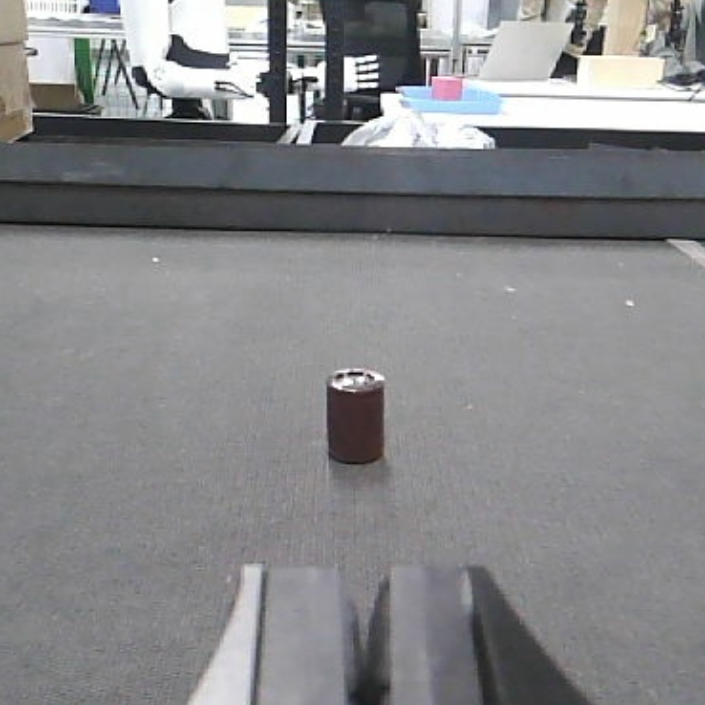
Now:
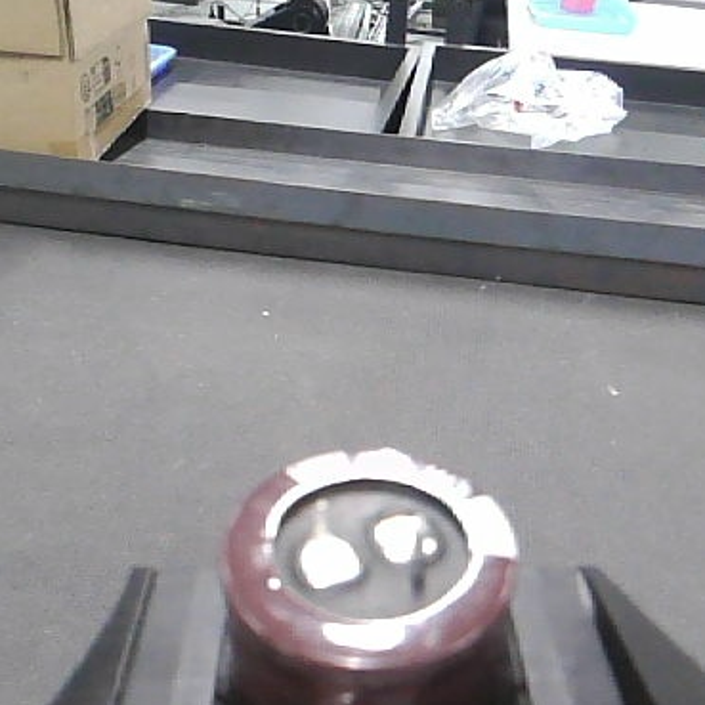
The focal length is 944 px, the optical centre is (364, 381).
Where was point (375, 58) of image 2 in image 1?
[258, 132]
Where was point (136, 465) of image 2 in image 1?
[19, 356]
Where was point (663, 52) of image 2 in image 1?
[529, 121]
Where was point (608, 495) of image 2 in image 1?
[513, 349]
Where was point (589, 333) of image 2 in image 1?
[481, 259]
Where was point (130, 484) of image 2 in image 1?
[12, 368]
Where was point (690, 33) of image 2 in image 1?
[551, 110]
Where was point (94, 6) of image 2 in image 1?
out of view
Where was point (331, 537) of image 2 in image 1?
out of view
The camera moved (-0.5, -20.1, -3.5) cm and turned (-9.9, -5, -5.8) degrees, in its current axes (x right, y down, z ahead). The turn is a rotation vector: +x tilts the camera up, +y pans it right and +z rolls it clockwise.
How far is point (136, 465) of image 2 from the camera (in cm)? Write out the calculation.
Same point in image 1: (19, 356)
Lens distortion: small
Corrected for the turn = (19, 356) rotated by (9.9, 5, 5.8) degrees = (116, 163)
Shift in y = 163 - 465 = -302 px
Pixels from centre = 163 - 381 = -218 px
Depth = (focal length * move down - pixels from centre * move ahead) / shift = (944 * (-20.1) - (-218) * (-3.5)) / (-302) = (-18974.4 - 763) / (-302) = -19737.4 / (-302) = 65.4 cm
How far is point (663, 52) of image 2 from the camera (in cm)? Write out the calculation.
Same point in image 1: (529, 121)
Lens distortion: small
Corrected for the turn = (529, 121) rotated by (9.9, 5, 5.8) degrees = (666, -48)
Shift in y = -48 - 52 = -100 px
Pixels from centre = -48 - 381 = -429 px
Depth = (focal length * move down - pixels from centre * move ahead) / shift = (944 * (-20.1) - (-429) * (-3.5)) / (-100) = (-18974.4 - 1501.5) / (-100) = -20475.9 / (-100) = 204.8 cm
